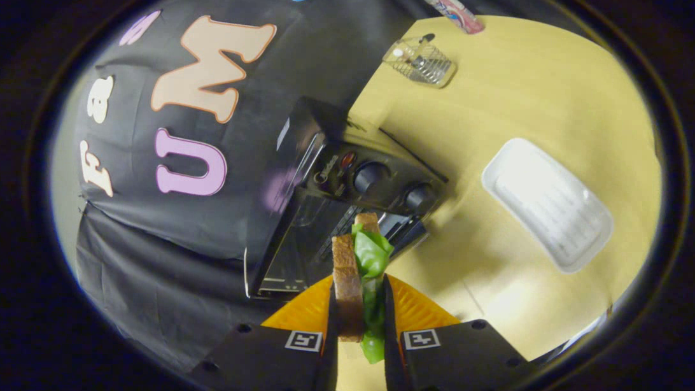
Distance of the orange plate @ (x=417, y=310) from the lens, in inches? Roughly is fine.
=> 3 in
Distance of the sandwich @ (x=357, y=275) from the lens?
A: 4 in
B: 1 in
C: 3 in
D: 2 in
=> A: 4 in
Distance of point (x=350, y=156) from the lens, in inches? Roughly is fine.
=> 7 in
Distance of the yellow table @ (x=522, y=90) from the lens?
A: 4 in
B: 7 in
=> B: 7 in
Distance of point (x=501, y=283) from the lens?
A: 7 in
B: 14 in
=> A: 7 in
